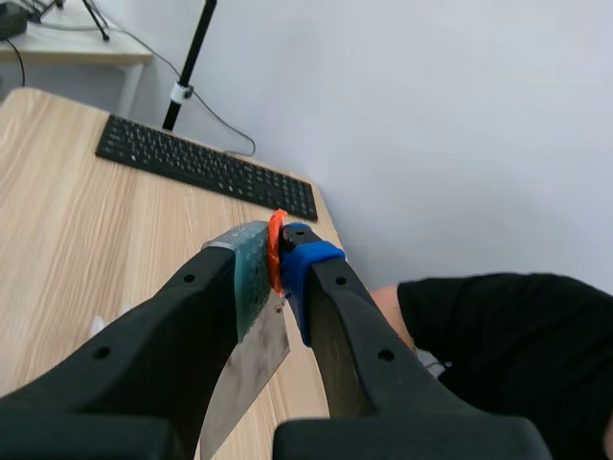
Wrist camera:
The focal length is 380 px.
Could you estimate how far the keyboard at (207, 164) is from the camera?
702 mm.
The spot at (367, 123) — depth?
795 mm.
In terms of depth, which comes first from the camera: the spot at (237, 159) or the spot at (315, 440)?
The spot at (315, 440).
How far is the spot at (389, 129) from me, looking through this camera?
780 mm.
Work out how far the spot at (65, 369) is from the camera's viewpoint.
58 mm.
what's the real distance the spot at (453, 27) to the keyboard at (207, 164)
512 mm.
Order the spot at (453, 27) and the spot at (79, 176) by distance to the camera: which is closest?
The spot at (79, 176).
